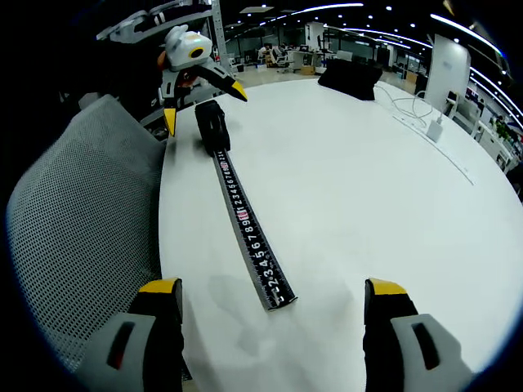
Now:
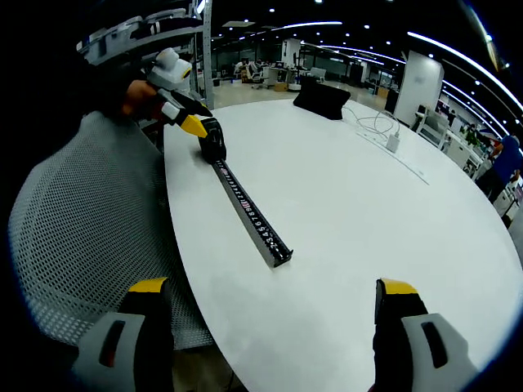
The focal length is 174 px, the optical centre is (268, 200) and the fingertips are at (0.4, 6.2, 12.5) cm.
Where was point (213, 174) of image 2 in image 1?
[212, 168]
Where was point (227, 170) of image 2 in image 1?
[228, 164]
